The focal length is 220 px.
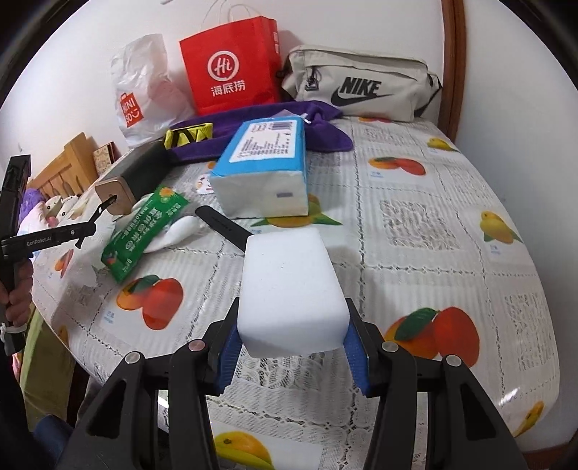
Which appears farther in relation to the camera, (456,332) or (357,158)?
(357,158)

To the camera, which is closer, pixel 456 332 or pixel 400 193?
pixel 456 332

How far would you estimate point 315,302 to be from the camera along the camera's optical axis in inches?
3.73

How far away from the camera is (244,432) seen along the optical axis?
96mm

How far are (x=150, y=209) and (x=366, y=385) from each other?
10.46 inches

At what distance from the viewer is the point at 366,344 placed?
0.240 ft

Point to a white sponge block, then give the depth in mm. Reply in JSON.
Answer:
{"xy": [289, 290], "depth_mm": 102}

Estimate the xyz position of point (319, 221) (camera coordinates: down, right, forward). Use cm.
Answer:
(-1.3, 3.0, 21.7)

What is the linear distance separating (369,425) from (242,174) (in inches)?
8.55

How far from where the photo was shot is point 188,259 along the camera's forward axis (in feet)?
0.658

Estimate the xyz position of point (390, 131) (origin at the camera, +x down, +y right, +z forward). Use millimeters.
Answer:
(-215, 206, 389)

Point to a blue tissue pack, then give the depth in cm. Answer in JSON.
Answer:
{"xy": [263, 166], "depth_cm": 19.4}

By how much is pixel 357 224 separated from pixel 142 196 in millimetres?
300

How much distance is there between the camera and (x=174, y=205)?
0.779 ft

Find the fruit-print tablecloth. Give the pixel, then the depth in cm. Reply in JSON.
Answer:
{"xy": [434, 235], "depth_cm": 18.8}

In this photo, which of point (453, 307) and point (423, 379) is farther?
point (453, 307)

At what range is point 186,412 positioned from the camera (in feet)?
0.135

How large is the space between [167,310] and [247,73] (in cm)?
52.9

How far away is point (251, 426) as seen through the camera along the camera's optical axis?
99mm

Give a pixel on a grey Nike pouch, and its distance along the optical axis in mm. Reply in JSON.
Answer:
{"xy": [361, 86], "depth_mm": 399}

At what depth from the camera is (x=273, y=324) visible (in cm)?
8.9
